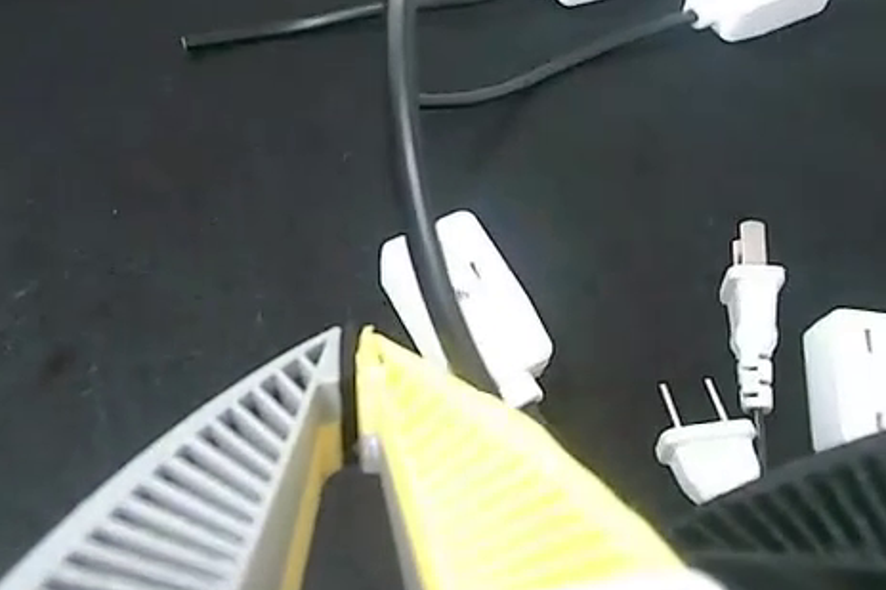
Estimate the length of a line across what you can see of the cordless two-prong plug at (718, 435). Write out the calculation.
Physical size ~ 2.4 cm
Opposite edges: (656, 447), (752, 430)
Apparent size = sqrt((752 - 656)**2 + (447 - 430)**2) = 97 px
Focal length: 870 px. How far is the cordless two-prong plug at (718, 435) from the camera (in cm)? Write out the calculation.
Distance from the camera = focal length * physical size / apparent size = 870 * 2.4 / 97 = 21.5 cm
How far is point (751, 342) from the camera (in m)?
0.235
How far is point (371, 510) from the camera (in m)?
0.218
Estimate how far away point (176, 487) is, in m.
0.093
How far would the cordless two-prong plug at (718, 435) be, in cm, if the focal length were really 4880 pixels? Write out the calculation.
Distance from the camera = focal length * physical size / apparent size = 4880 * 2.4 / 97 = 120.7 cm
